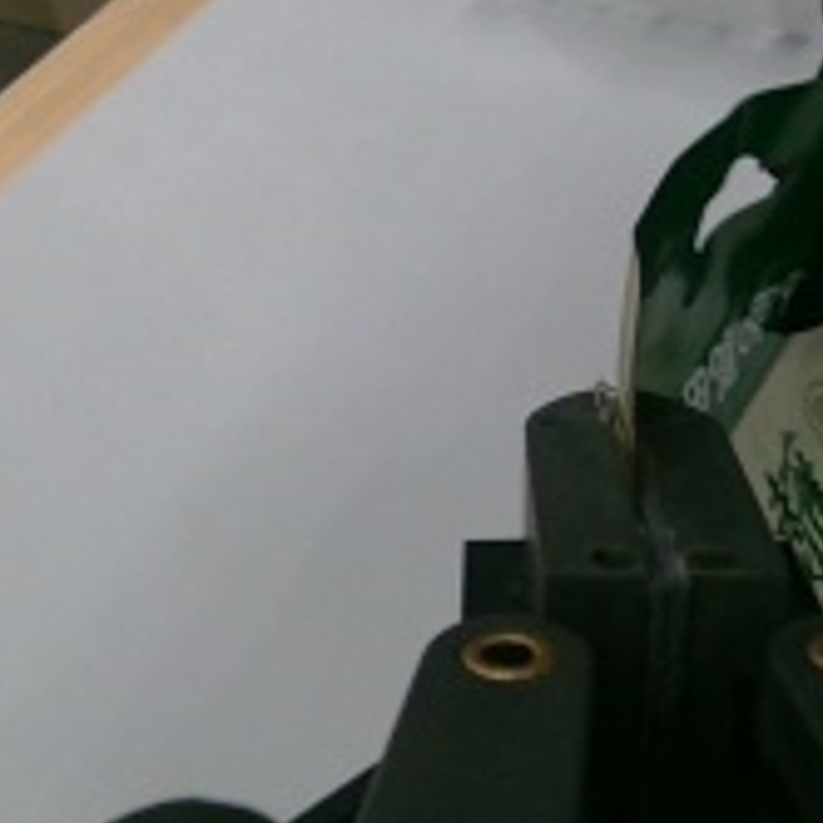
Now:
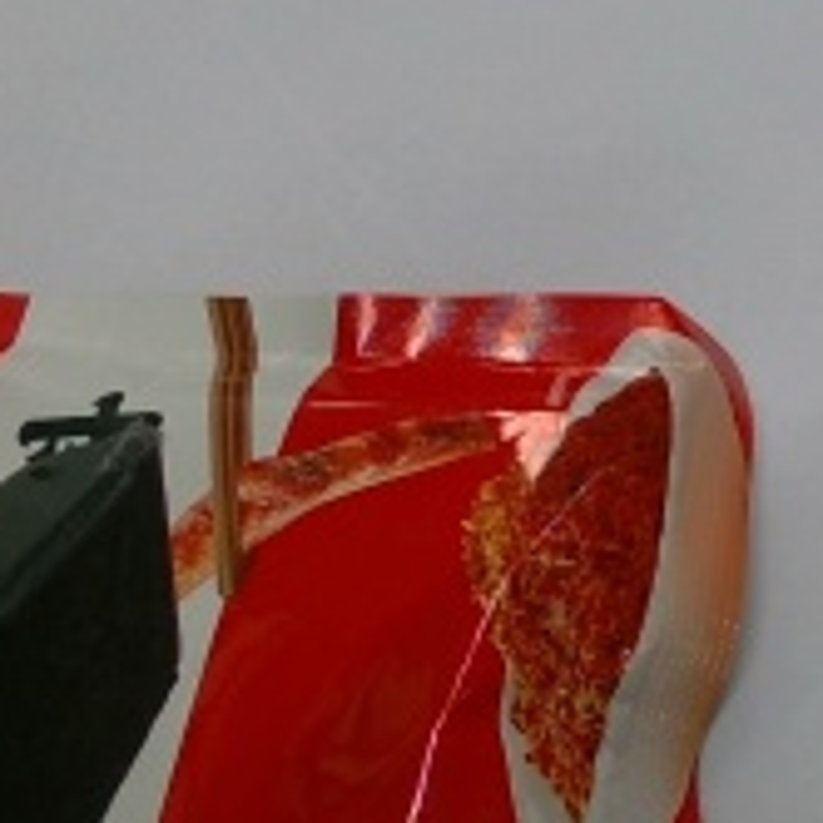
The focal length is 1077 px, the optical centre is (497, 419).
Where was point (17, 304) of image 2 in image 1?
out of view
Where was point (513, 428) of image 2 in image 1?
out of view
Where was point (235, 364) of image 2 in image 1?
out of view
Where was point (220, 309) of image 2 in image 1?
out of view
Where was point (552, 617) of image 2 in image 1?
out of view
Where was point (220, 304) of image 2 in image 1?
out of view
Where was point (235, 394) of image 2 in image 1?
out of view
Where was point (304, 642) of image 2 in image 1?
out of view
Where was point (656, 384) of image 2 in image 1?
out of view
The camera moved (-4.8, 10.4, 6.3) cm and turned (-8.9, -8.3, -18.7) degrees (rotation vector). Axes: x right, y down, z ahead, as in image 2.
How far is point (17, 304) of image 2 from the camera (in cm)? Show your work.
In image 1: out of view, so can't triangulate
Depth ≈ 18.2 cm
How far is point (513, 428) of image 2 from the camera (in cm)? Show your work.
In image 1: out of view, so can't triangulate
Depth ≈ 14.5 cm
